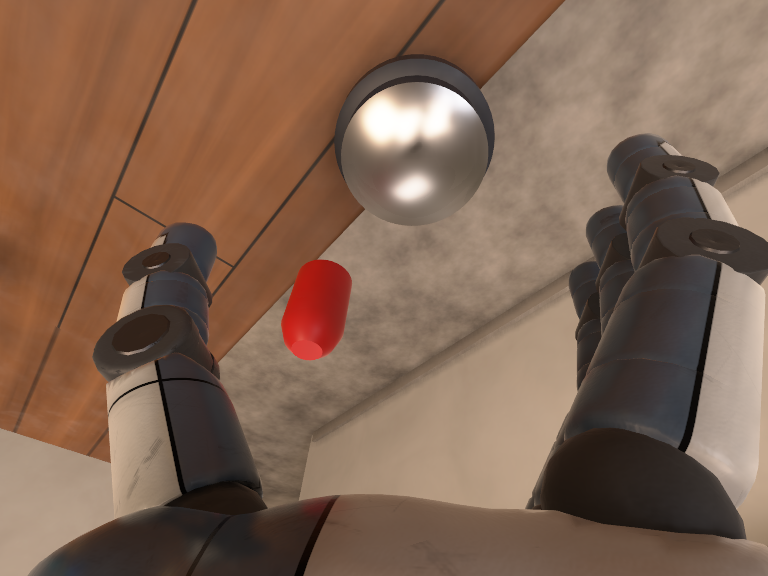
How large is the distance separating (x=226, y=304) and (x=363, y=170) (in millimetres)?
210

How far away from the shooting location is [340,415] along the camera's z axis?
6.841ft

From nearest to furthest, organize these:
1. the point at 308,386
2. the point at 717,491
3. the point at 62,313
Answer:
the point at 717,491 → the point at 62,313 → the point at 308,386

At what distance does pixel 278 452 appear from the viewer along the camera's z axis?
2429mm

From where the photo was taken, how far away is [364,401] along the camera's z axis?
1.970 m

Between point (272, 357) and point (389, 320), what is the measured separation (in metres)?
0.616

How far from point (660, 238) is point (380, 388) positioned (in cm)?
190.9

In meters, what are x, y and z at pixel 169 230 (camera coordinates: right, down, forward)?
(-0.074, -0.020, 0.130)

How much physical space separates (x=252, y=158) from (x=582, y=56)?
1010 mm

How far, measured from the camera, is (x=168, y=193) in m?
0.281

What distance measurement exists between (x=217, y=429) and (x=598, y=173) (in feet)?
4.262

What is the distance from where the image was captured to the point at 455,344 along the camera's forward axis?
1.643 meters

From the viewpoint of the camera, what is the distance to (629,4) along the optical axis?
0.861m

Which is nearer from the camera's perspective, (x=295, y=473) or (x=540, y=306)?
(x=540, y=306)

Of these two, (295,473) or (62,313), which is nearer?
(62,313)

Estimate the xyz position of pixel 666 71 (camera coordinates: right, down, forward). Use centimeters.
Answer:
(70.6, -54.1, 94.3)

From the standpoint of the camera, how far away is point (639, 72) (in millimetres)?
948

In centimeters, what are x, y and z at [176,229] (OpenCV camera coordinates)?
(-7.1, -2.0, 12.9)

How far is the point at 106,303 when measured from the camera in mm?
362

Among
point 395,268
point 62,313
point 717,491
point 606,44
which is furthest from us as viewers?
point 395,268

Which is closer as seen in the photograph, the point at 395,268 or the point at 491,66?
the point at 491,66

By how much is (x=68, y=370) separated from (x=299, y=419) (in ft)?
5.997

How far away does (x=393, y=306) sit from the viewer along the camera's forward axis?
5.000 ft
